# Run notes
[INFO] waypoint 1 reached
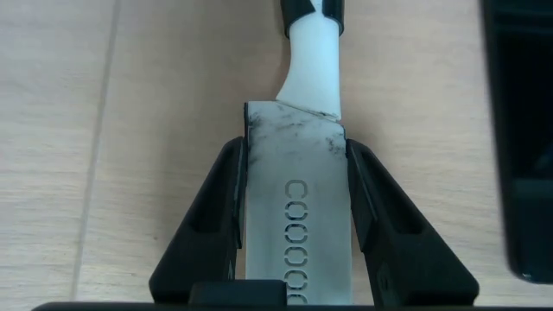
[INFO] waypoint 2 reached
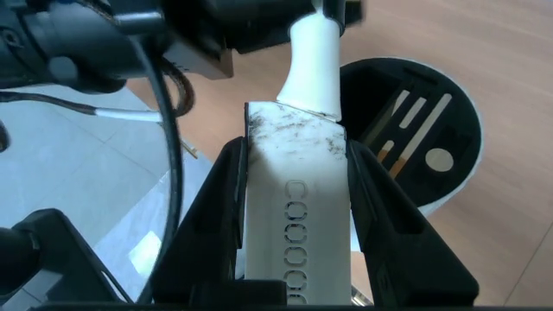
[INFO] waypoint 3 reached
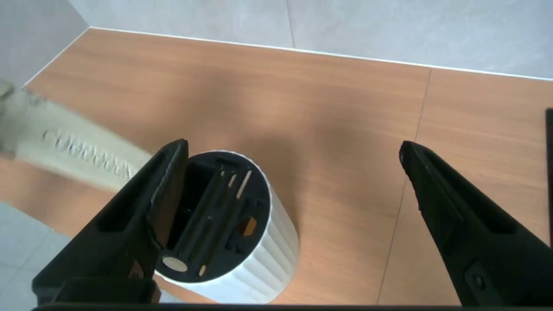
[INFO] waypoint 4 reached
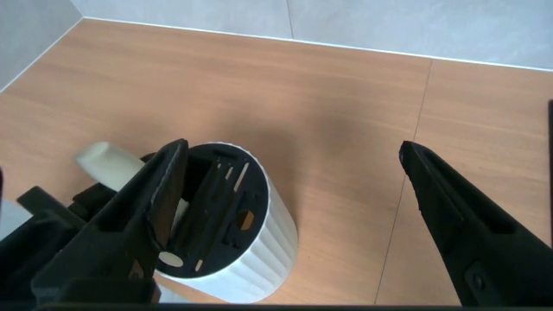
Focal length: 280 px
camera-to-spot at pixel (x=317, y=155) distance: 52.7 cm
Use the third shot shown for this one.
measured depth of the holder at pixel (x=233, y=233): 27.8 cm
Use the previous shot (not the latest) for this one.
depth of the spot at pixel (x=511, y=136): 49.6 cm
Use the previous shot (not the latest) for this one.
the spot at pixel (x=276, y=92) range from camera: 66.6 cm
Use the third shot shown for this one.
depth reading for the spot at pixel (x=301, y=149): 55.9 cm
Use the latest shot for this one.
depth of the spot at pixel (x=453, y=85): 56.2 cm
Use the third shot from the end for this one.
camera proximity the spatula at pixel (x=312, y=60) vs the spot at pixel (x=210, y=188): the spot at pixel (x=210, y=188)
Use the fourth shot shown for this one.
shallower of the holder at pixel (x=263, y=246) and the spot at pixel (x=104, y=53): the holder at pixel (x=263, y=246)
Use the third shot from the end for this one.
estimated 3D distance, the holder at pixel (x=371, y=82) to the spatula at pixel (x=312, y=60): 14.6 cm
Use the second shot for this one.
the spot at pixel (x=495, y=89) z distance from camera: 44.4 cm
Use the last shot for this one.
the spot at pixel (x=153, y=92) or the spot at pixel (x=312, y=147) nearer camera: the spot at pixel (x=312, y=147)
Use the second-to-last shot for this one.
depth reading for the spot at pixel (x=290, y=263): 39.4 cm
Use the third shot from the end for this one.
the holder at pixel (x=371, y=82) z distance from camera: 25.6 cm
